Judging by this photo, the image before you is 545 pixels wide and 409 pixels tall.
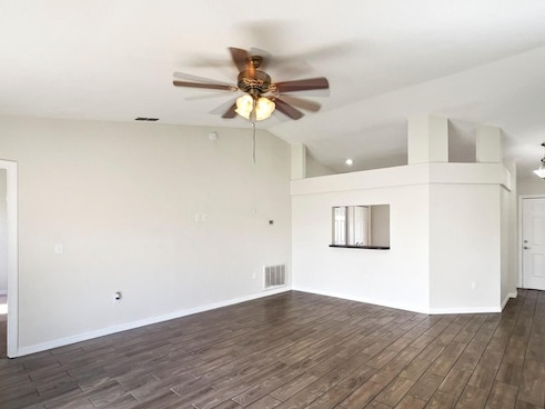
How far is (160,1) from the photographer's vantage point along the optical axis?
2102 mm

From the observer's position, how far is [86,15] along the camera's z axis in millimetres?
2155

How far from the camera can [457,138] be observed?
525cm

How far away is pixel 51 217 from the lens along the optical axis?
3943mm

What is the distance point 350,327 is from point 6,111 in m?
4.84

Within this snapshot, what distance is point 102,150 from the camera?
431 cm

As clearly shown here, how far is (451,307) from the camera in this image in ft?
15.1

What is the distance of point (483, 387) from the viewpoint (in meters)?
2.55

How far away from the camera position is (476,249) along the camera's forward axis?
184 inches

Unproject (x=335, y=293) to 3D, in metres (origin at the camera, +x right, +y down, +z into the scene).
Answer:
(1.25, 1.76, 5.92)

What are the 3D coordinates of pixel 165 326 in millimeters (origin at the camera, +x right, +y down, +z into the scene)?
(-1500, 1741, 4470)

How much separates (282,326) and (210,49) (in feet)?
11.4

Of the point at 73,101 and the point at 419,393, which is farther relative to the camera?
the point at 73,101

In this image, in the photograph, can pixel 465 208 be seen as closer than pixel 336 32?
No

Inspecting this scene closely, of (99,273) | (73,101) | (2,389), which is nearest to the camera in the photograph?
(2,389)

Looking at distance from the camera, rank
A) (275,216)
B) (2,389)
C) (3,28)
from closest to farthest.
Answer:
1. (3,28)
2. (2,389)
3. (275,216)

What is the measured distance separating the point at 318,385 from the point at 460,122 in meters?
4.44

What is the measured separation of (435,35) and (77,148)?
4.21 m

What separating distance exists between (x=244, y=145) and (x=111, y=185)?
2397mm

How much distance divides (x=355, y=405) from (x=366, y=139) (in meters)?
4.71

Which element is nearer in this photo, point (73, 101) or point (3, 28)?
point (3, 28)

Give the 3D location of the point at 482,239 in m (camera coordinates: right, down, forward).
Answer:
(3.34, 0.56, 4.67)

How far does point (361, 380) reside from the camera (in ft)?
9.04
